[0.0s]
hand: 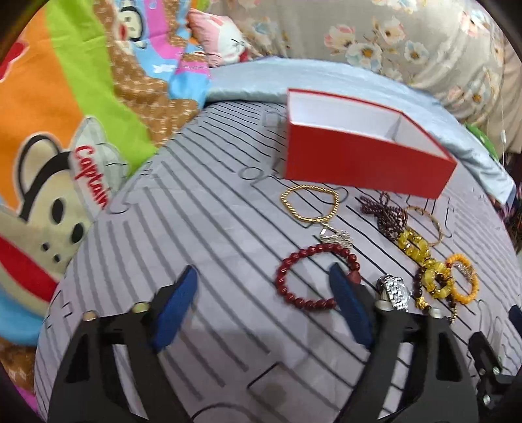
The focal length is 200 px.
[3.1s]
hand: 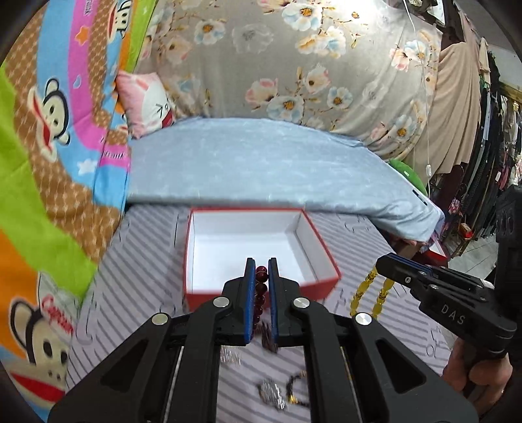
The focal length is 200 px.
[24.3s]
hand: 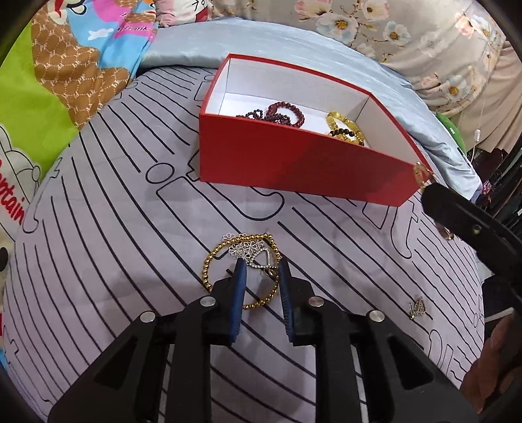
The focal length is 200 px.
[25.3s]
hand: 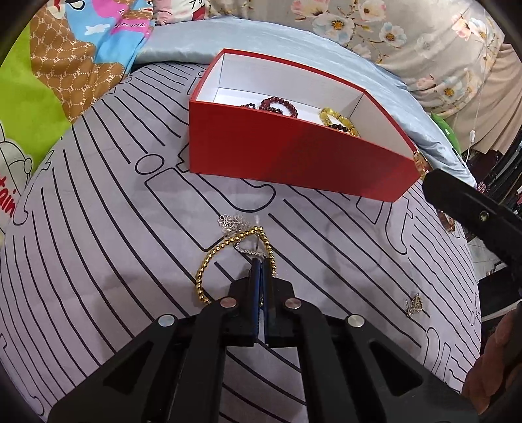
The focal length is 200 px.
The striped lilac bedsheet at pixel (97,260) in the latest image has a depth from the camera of 4 inches.
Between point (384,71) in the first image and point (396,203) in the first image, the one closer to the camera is point (396,203) in the first image.
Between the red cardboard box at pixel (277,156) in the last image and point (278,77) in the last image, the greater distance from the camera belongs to point (278,77) in the last image.
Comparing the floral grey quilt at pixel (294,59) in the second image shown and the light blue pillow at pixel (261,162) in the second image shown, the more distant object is the floral grey quilt.
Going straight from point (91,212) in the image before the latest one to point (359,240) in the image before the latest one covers 9 inches.
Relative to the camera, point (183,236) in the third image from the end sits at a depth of 15 inches.
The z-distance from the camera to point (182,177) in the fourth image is 6 inches.
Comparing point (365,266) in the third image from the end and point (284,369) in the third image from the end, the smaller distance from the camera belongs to point (284,369) in the third image from the end.
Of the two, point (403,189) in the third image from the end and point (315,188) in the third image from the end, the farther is point (403,189) in the third image from the end.
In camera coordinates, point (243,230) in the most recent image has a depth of 5 inches.
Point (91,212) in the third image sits 5 inches from the camera.
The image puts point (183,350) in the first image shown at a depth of 4 inches.
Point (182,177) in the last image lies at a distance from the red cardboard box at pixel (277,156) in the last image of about 3 inches.
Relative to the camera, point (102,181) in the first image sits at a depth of 7 inches.
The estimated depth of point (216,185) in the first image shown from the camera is 10 inches.
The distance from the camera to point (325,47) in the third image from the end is 31 inches.
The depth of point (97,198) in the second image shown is 14 inches.
